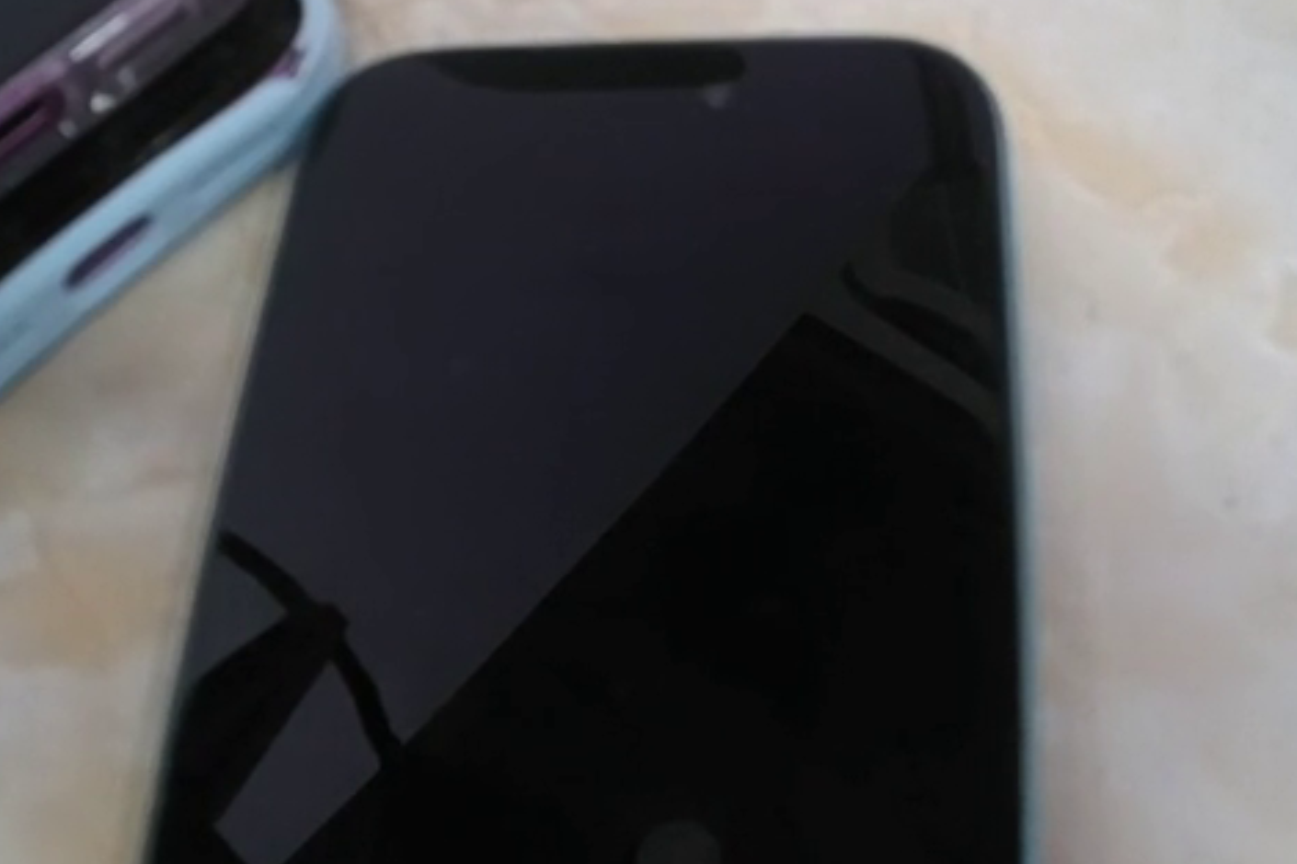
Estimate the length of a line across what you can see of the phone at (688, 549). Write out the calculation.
True span ≈ 7.0 cm
Endpoints: (211, 549), (1022, 549)
Span in the image = 1022 - 211 = 811 px
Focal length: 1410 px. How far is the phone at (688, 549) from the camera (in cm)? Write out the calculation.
Depth = focal length * true span / span in the image = 1410 * 7.0 / 811 = 12.2 cm
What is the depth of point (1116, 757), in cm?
11.8
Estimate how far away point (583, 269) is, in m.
0.133
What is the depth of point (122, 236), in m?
0.135
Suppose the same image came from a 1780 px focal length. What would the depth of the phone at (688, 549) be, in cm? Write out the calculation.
Depth = focal length * true span / span in the image = 1780 * 7.0 / 811 = 15.4 cm
